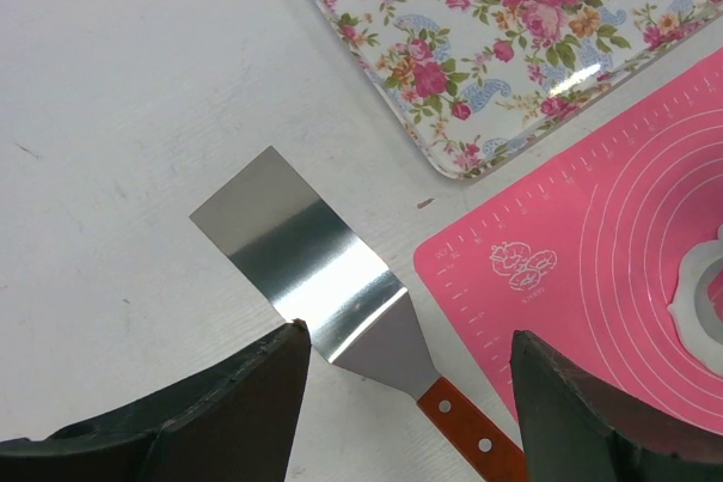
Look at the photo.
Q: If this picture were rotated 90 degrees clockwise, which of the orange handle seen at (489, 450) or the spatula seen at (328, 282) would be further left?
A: the orange handle
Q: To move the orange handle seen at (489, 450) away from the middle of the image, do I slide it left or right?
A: right
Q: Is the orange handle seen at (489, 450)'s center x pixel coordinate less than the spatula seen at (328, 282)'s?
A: no
